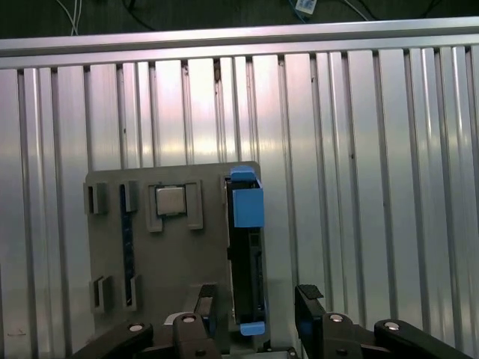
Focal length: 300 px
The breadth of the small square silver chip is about 3.1 centimeters.
